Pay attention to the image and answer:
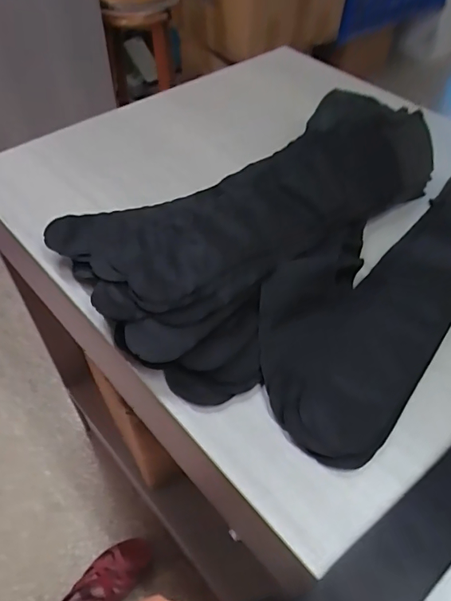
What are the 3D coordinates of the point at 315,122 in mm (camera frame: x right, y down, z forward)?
(109, -216, 557)

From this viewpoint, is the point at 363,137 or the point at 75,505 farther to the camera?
the point at 75,505

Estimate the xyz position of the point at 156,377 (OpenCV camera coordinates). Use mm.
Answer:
(-60, 67, 399)

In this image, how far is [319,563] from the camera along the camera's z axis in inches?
12.29

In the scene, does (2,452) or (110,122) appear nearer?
(110,122)

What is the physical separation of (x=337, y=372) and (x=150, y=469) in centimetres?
52.9

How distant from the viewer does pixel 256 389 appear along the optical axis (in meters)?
0.391

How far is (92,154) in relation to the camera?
0.646 m

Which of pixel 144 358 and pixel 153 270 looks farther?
pixel 153 270

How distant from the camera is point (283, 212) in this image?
0.474m

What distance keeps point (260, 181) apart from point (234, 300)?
6.20 inches

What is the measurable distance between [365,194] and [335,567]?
36.4 centimetres

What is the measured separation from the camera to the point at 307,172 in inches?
20.18

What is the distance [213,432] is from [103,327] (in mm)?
150

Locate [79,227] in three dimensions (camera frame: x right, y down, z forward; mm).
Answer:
(-154, -77, 485)

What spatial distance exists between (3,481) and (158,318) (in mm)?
881

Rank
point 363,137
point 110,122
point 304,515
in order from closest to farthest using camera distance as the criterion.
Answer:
point 304,515 < point 363,137 < point 110,122

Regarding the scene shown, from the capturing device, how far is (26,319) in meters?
1.299

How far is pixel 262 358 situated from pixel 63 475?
0.845 meters

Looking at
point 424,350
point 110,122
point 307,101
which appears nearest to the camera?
point 424,350

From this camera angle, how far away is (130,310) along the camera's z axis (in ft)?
1.310

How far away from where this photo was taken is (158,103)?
2.277 feet

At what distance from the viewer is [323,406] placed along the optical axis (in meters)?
0.373
